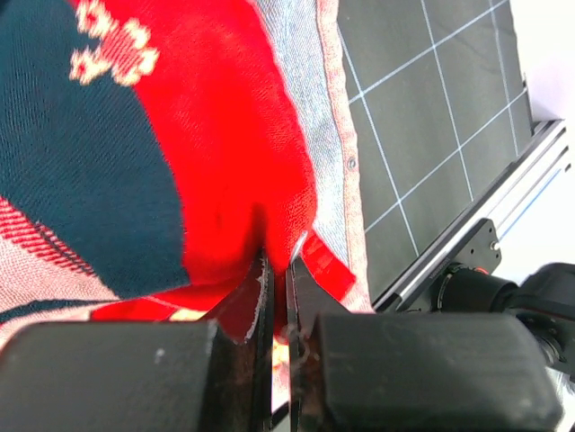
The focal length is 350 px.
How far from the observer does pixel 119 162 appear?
0.501 feet

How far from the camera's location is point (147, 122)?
0.506 ft

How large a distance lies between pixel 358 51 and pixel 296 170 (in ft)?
0.675

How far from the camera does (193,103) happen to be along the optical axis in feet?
0.507

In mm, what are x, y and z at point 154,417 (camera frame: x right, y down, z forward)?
(-11, 16, 29)

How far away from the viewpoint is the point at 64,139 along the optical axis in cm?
15.4

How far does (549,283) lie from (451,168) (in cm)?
14.3

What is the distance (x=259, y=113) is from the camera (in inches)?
5.59

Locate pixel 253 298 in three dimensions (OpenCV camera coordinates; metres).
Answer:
(-0.009, 0.021, 0.094)

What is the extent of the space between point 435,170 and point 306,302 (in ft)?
1.052

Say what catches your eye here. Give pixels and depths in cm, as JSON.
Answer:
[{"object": "red fabric", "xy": [243, 153], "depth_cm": 14.4}]

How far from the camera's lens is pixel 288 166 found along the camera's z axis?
0.134 meters

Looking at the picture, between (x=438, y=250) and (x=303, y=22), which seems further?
(x=438, y=250)

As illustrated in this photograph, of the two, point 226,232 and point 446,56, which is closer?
point 226,232

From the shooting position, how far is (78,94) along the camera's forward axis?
0.156 m

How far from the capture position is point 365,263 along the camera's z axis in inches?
12.86

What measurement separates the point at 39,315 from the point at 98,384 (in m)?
0.180

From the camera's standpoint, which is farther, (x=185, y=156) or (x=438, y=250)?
(x=438, y=250)
